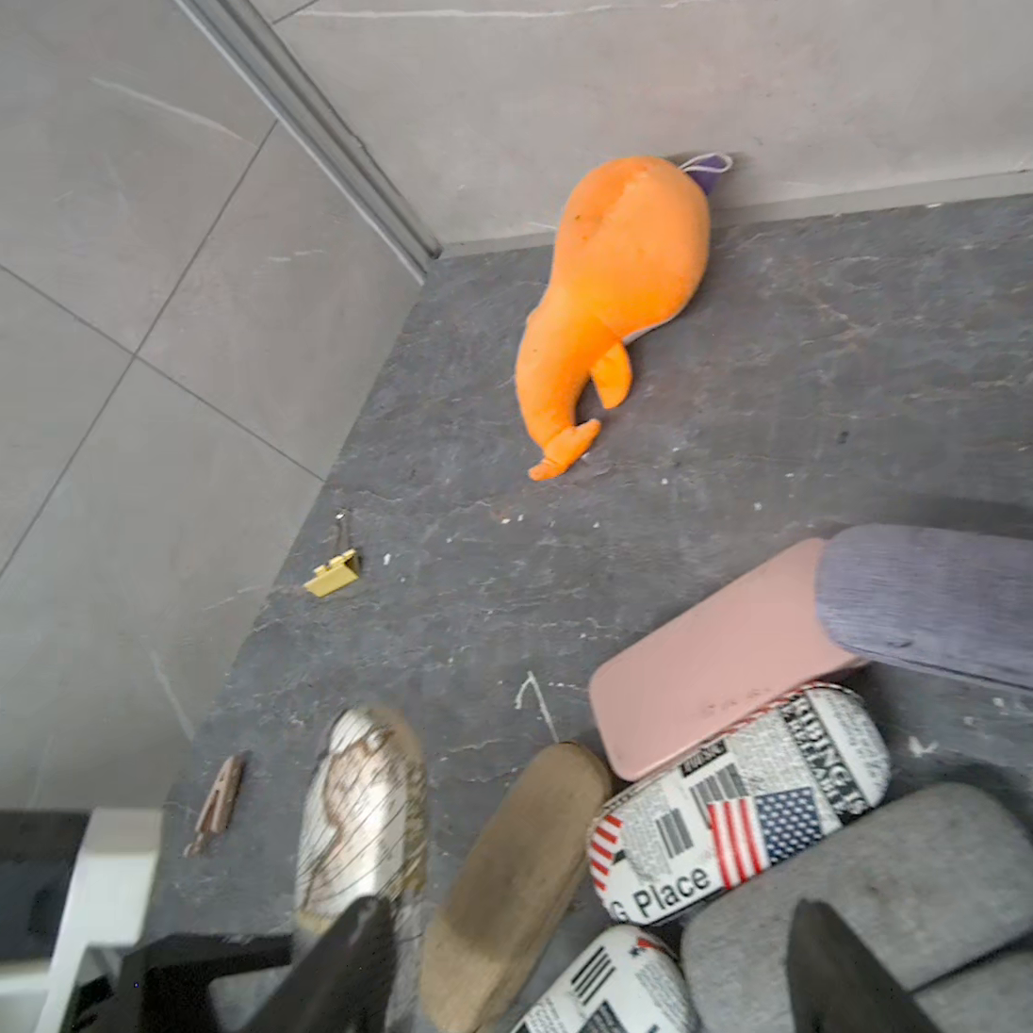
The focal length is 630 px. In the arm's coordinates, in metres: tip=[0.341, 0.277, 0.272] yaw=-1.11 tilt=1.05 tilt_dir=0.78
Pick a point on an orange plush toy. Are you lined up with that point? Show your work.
Orange plush toy: pixel (626, 265)
Where the gripper would land if lowered vertically: (857, 939)
Offset right in the picture: about -0.074 m
Offset up in the picture: about 0.386 m
Picture right, in the arm's axes = (cos(yaw), sin(yaw)) = (cos(-1.11), sin(-1.11)) = (0.445, -0.896)
Picture up, in the arm's axes = (-sin(yaw), cos(yaw)) = (0.896, 0.445)
Move = offset right * picture right + offset up * picture up = -0.074 * (0.445, -0.896) + 0.386 * (0.896, 0.445) = (0.313, 0.238) m
Goal = tip + move = (0.341, 0.277) + (0.313, 0.238) = (0.654, 0.515) m
Length of the move = sqrt(0.313^2 + 0.238^2) = 0.393 m
Lined up (within 0.02 m)? 0.393 >= 0.02, so no
